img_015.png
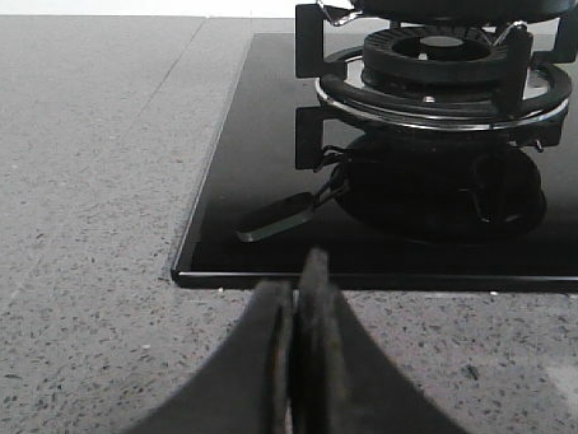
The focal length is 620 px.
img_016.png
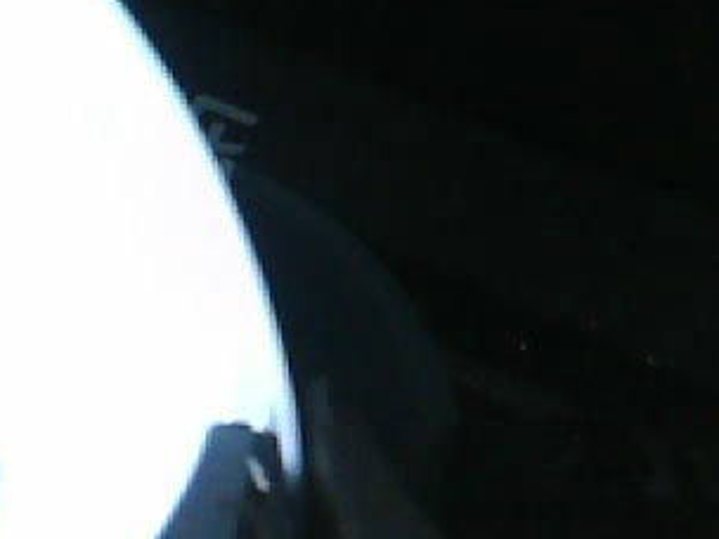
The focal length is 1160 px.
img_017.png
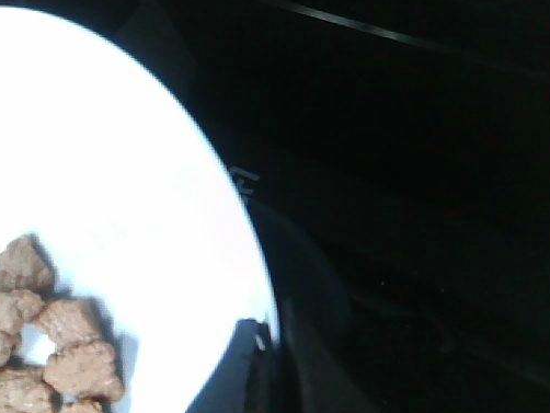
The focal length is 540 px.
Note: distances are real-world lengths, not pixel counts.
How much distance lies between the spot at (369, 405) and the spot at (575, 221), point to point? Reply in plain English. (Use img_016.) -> It comes to 4.7 centimeters.
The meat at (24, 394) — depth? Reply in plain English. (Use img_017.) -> About 13.5 centimeters.
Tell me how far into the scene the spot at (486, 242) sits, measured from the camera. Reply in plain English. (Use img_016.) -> The spot at (486, 242) sits about 20.3 centimeters away.
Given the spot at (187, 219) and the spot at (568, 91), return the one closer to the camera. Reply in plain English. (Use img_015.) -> The spot at (187, 219), by the look of it.
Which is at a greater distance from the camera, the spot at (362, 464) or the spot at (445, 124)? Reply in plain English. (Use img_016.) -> The spot at (445, 124) lies farther out.
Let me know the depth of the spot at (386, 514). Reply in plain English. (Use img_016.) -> Looks like 9.4 centimeters.
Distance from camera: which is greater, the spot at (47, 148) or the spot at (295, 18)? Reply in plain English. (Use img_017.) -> The spot at (295, 18) is further.
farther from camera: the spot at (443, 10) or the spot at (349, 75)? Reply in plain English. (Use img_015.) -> The farther one is the spot at (349, 75).
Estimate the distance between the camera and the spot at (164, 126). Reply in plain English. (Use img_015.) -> The spot at (164, 126) sits about 40.5 centimeters away.
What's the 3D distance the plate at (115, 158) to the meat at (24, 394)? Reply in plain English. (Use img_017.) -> Straight line: 6.4 centimeters.
